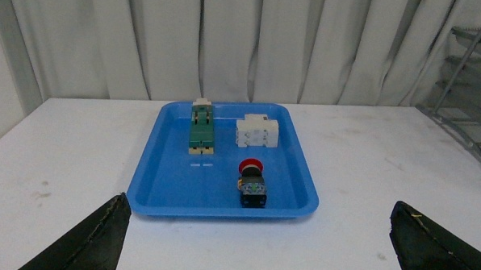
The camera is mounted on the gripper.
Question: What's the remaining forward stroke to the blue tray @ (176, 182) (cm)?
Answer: 32.1 cm

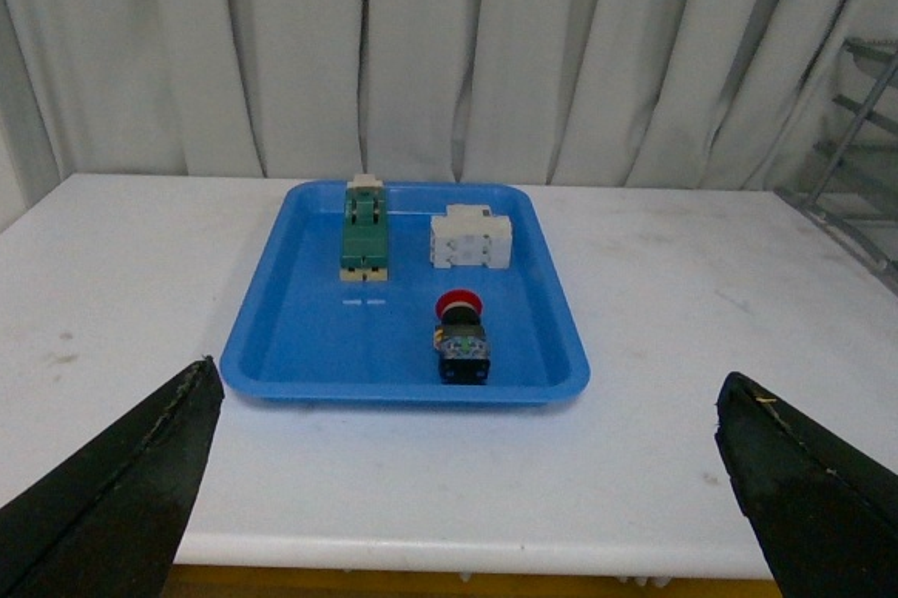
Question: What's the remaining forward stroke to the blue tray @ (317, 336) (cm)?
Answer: 32.1 cm

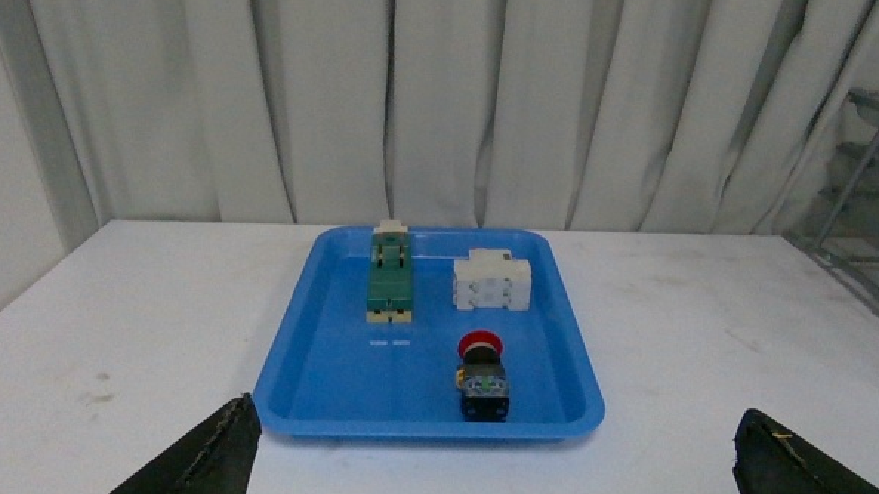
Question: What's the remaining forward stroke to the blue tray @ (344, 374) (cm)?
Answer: 32.1 cm

